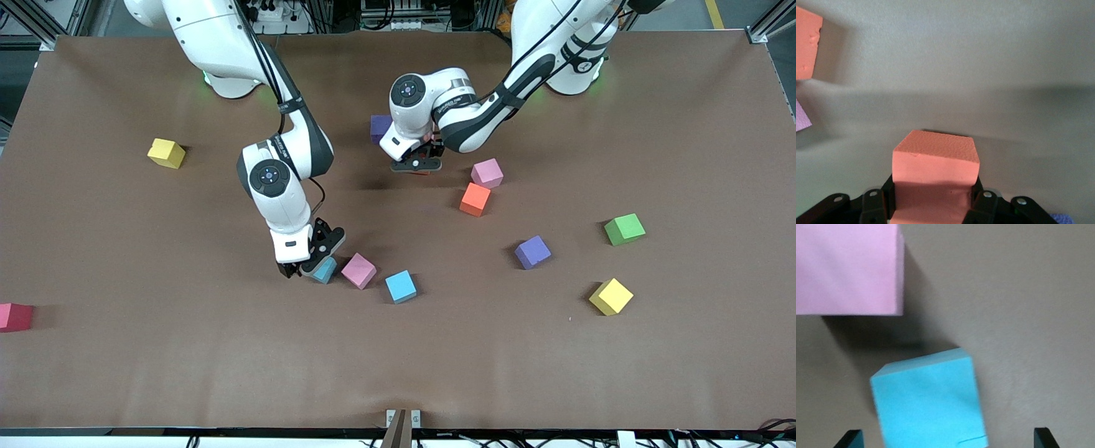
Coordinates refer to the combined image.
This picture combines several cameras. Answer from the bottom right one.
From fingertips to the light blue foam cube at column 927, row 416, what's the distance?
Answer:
20 mm.
